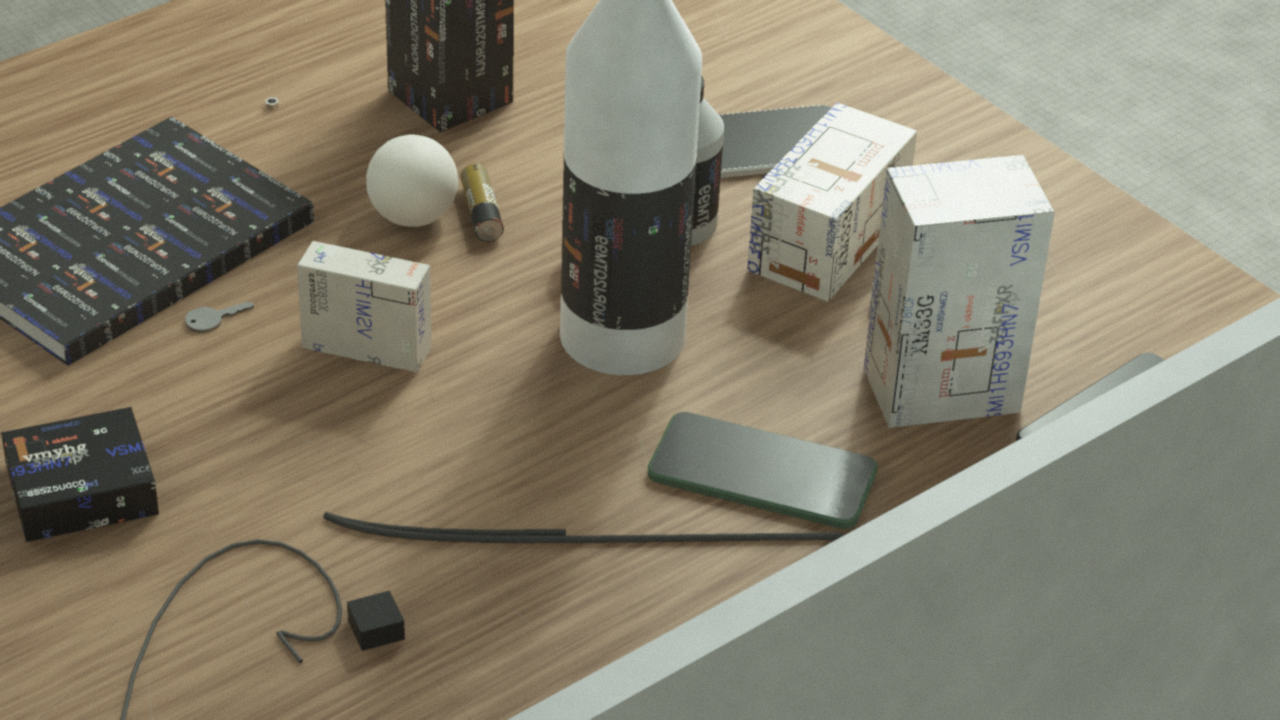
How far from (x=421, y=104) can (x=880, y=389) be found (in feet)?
1.524

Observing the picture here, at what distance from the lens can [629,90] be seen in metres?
1.669

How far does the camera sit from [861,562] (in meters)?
1.174

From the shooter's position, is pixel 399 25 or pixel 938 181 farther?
pixel 399 25

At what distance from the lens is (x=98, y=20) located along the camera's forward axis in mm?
3774

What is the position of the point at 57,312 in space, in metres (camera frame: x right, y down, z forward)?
(-0.401, -0.033, 1.821)

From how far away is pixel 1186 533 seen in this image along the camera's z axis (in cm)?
136.2

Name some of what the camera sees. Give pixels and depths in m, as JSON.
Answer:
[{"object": "ball", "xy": [412, 180], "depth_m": 1.894}]

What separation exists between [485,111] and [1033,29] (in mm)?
1943

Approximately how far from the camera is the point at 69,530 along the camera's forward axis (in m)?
1.678

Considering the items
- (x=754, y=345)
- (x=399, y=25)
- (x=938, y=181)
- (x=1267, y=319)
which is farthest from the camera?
(x=399, y=25)

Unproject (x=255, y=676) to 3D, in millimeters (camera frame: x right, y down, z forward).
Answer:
(-232, 191, 1592)

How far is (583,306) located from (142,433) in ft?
1.006

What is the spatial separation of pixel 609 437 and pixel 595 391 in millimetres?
48

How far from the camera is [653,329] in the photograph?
1799mm

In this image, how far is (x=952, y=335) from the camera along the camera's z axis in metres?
1.743

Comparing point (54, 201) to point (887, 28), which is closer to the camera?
point (54, 201)

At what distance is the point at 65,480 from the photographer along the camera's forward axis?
1674 millimetres
